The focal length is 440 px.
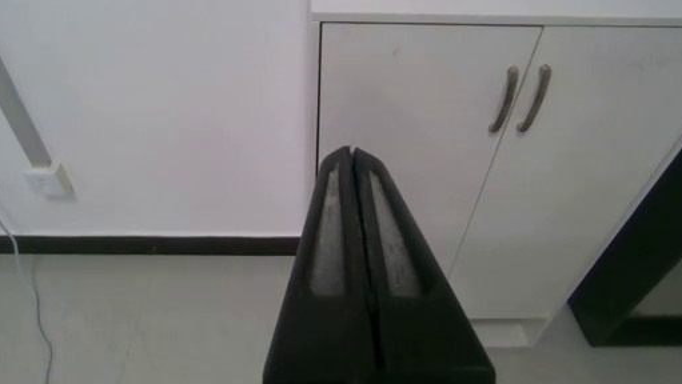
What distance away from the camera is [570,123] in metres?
0.572

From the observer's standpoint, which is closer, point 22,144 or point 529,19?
point 529,19

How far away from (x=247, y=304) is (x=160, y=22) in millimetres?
650

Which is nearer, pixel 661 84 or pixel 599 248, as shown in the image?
pixel 661 84

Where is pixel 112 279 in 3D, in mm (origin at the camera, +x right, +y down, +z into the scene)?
(-564, 216, 1059)

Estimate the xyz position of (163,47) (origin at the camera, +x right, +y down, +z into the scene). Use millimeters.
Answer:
(-306, -249, 736)

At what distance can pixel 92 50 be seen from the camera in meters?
0.731

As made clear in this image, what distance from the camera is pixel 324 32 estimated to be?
44.8 centimetres

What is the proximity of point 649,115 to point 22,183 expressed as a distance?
3.786 ft

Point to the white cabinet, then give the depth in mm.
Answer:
(425, 150), 579 mm

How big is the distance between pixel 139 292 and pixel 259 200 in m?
0.374

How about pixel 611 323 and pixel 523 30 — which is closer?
pixel 523 30

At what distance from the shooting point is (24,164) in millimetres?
891

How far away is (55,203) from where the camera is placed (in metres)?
0.978

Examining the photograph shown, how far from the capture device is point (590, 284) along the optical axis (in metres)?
1.008

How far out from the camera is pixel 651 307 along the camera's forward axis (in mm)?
924

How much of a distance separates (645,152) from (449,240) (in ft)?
0.961

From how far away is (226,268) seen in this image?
1102 millimetres
